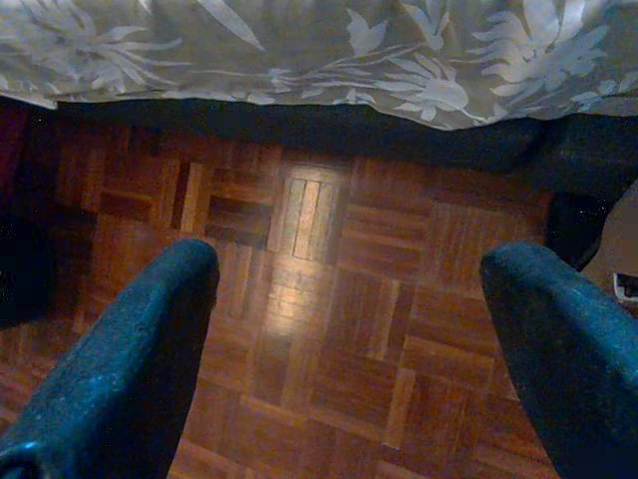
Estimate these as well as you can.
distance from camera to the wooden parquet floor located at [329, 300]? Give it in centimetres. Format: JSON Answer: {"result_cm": 71.9}
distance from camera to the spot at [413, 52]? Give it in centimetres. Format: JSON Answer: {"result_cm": 23.6}
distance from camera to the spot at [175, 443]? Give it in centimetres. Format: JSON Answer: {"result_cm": 7.6}
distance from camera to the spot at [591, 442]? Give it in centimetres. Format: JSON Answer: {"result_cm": 6.3}
